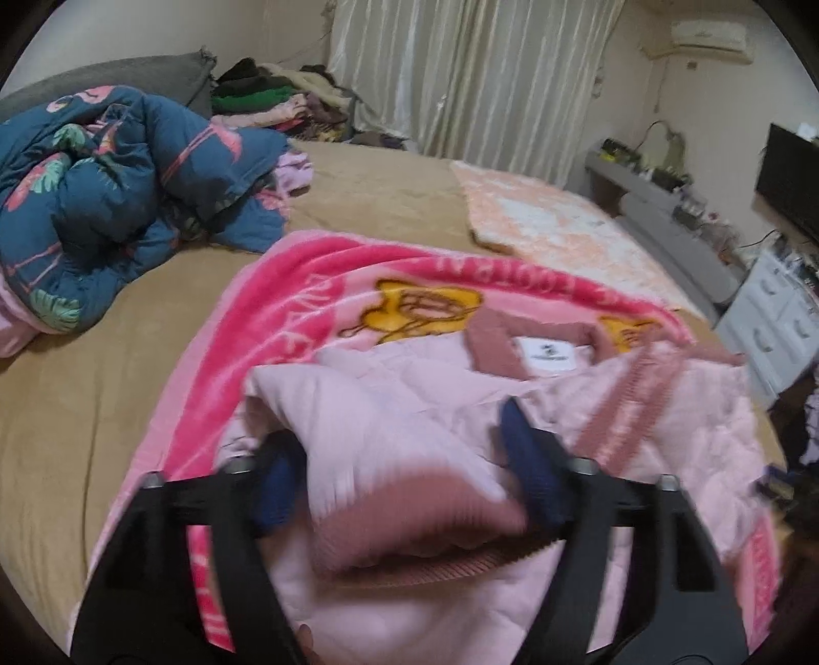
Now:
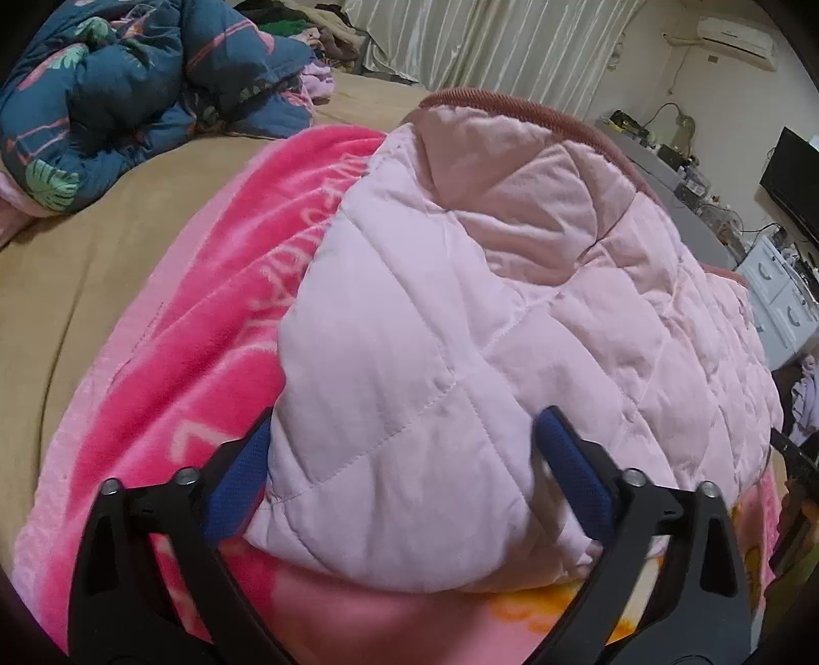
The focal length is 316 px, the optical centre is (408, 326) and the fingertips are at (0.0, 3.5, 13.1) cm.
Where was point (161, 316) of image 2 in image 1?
[164, 462]
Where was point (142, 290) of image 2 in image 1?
[146, 434]
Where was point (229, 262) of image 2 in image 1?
[212, 414]
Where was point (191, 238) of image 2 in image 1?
[178, 385]
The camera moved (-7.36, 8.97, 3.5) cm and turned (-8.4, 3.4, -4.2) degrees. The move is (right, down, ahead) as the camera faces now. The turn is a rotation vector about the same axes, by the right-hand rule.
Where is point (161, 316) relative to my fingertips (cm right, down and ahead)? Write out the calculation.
Match in image 1: (164, 462)
Lens distortion: too large to triangulate
Depth ≈ 18.4 cm
Right of the camera ≈ -18.6 cm
Down from the camera ≈ -0.7 cm
From the fingertips = (right, down, depth) − fingertips = (-18.6, -0.7, 18.4) − (0.0, 3.5, 13.1) = (-18.6, -4.2, 5.3) cm
Between the fingers? no
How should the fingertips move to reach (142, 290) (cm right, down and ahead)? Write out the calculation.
Match in image 1: (146, 434)
Lens distortion: too large to triangulate
Depth ≈ 19.7 cm
Right of the camera ≈ -22.8 cm
Down from the camera ≈ -3.1 cm
From the fingertips = (right, down, depth) − fingertips = (-22.8, -3.1, 19.7) − (0.0, 3.5, 13.1) = (-22.8, -6.6, 6.6) cm
Between the fingers? no
